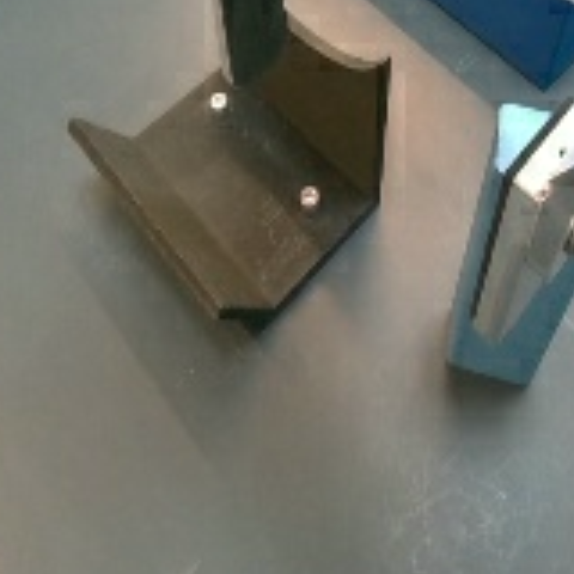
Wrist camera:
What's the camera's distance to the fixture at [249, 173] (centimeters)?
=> 30.5 centimeters
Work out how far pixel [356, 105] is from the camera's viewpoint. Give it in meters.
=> 0.262 meters
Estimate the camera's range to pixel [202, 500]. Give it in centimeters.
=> 24.0 centimeters
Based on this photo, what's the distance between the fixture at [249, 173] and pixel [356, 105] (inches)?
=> 2.8 inches
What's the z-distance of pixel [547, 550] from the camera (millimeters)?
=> 220 millimeters
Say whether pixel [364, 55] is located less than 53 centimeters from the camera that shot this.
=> yes
